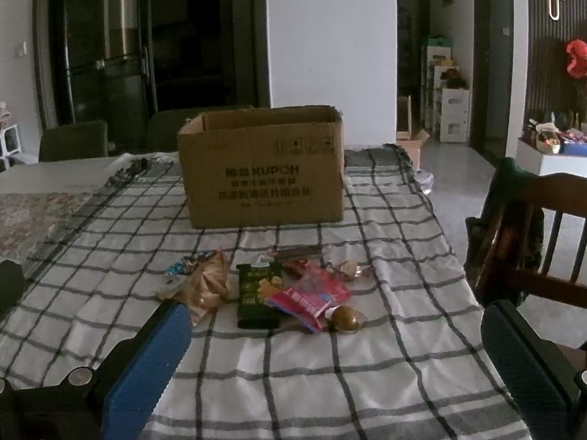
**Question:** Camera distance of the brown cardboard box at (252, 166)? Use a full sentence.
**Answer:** The brown cardboard box at (252, 166) sits 47.6 centimetres from the camera.

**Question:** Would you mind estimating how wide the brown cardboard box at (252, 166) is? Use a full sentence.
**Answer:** The real width of the brown cardboard box at (252, 166) is roughly 22.7 centimetres.

